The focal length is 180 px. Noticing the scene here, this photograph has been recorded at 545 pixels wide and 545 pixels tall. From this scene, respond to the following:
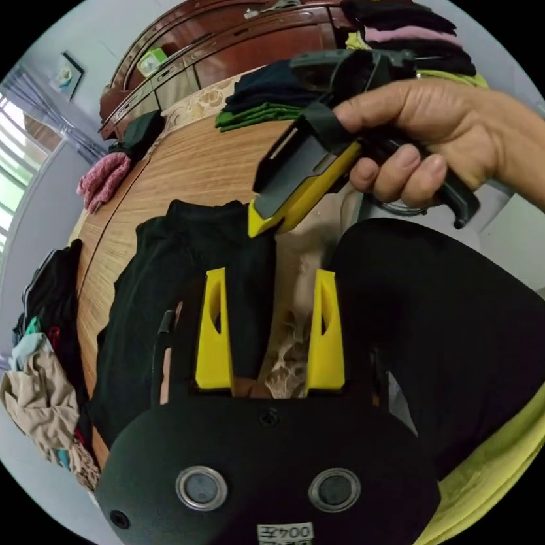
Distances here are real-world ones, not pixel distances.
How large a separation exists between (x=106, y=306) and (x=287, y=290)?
52.1 cm

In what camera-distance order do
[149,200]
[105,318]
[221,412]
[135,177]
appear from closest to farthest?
[221,412] → [105,318] → [149,200] → [135,177]

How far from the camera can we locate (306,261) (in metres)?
0.266

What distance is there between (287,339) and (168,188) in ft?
1.677

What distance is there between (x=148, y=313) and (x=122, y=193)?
0.710 meters

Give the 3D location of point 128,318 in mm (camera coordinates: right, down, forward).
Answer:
(-284, 90, 290)

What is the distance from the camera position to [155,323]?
0.262 metres

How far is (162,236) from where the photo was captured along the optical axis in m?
0.317

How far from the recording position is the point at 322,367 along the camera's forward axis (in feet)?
0.216

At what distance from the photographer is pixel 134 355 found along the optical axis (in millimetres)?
257

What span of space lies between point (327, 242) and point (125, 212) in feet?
2.290

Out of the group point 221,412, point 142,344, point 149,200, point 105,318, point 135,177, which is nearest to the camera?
point 221,412

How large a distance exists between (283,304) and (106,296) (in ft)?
1.716

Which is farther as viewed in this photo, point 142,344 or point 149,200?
point 149,200

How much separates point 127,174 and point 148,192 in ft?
1.538

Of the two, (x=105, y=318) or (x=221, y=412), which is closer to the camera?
(x=221, y=412)

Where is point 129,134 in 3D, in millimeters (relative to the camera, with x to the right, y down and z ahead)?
(-785, -769, 651)

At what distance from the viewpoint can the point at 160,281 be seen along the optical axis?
28.5cm

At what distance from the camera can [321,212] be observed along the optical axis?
0.951 ft

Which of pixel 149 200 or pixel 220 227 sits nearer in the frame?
pixel 220 227

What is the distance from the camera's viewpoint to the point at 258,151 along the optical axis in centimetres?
36.5

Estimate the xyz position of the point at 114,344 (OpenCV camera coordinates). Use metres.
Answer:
(-0.339, 0.153, 0.289)

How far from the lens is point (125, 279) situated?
1.073 feet
